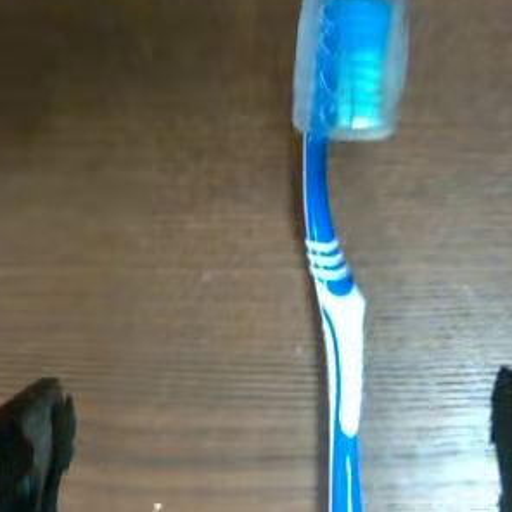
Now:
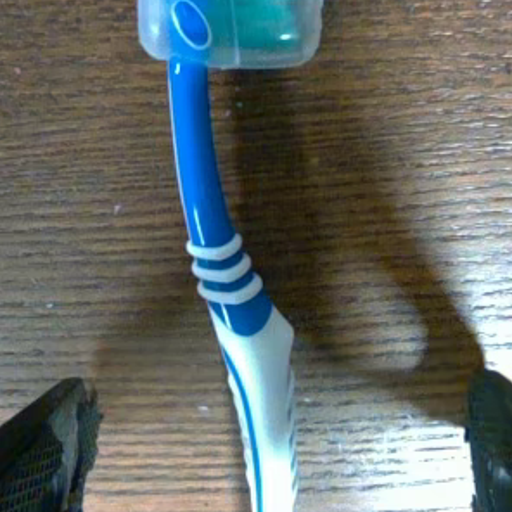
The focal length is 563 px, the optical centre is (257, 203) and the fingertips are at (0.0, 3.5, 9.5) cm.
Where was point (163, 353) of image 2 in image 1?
[277, 312]
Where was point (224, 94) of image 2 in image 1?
[336, 162]
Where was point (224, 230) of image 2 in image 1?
[330, 231]
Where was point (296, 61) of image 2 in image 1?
[386, 141]
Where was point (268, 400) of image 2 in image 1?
[349, 341]
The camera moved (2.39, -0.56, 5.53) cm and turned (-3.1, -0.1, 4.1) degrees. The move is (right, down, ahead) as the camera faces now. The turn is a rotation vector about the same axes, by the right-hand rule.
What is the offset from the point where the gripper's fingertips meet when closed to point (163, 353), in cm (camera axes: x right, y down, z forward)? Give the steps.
In image 1: (277, 312)
Lens distortion: small
Corrected for the turn = (277, 312) rotated by (3.1, 0.1, -4.1) degrees = (284, 279)
Parallax in x = 284 - 163 = 121 px
Pixels from centre = 284 - 257 = 27 px
Depth = (focal length * move right - pixels from centre * move ahead) / parallax = (563 * 2.39 - 27 * 5.53) / 121 = (1345.57 - 149.31) / 121 = 1196.26 / 121 = 9.9 cm
Right of the camera = (x - centre x) * depth / focal length = (163 - 257) * 9.9 / 563 = -1.7 cm
Down from the camera = (y - centre y) * depth / focal length = (353 - 203) * 9.9 / 563 = 2.6 cm
From the fingertips = (right, down, depth) - fingertips = (-1.7, 2.6, 9.9) - (0.0, 3.5, 9.5) = (-1.7, -0.9, 0.4) cm
Between the fingers? maybe
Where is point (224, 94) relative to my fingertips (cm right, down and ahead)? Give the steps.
In image 1: (336, 162)
Lens distortion: small
Corrected for the turn = (336, 162) rotated by (3.1, 0.1, -4.1) degrees = (333, 126)
Parallax in x = 333 - 224 = 109 px
Pixels from centre = 333 - 257 = 76 px
Depth = (focal length * move right - pixels from centre * move ahead) / parallax = (563 * 2.39 - 76 * 5.53) / 109 = (1345.57 - 420.28) / 109 = 925.29 / 109 = 8.5 cm
Right of the camera = (x - centre x) * depth / focal length = (224 - 257) * 8.5 / 563 = -0.5 cm
Down from the camera = (y - centre y) * depth / focal length = (94 - 203) * 8.5 / 563 = -1.6 cm
From the fingertips = (right, down, depth) - fingertips = (-0.5, -1.6, 8.5) - (0.0, 3.5, 9.5) = (-0.5, -5.1, -1.0) cm
Between the fingers? no
